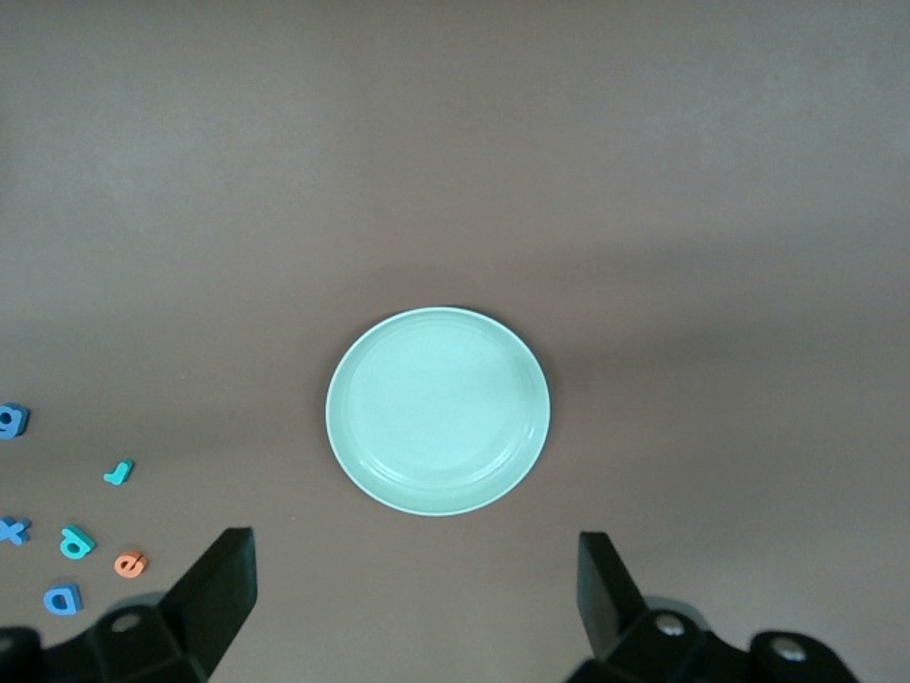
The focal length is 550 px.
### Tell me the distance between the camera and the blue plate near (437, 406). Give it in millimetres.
506

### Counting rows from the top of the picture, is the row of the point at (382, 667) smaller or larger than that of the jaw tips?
Larger

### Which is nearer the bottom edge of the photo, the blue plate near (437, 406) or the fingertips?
The fingertips

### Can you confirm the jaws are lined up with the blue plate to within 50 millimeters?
Yes

